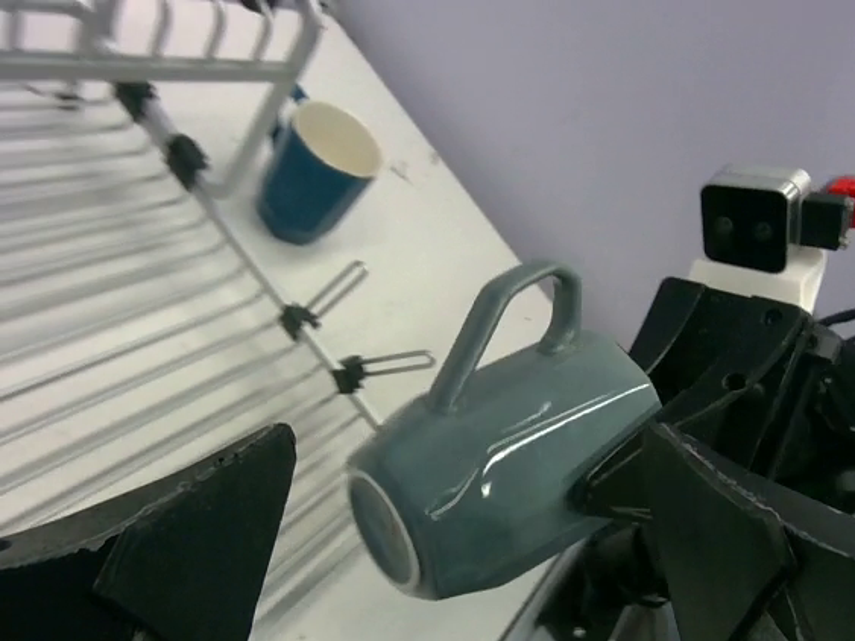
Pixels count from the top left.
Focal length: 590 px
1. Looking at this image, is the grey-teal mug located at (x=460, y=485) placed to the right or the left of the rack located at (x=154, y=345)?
right
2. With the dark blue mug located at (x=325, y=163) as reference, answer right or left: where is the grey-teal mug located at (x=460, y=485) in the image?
right
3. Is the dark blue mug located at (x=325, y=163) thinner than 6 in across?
yes
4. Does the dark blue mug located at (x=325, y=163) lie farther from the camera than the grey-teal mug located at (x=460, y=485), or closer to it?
farther
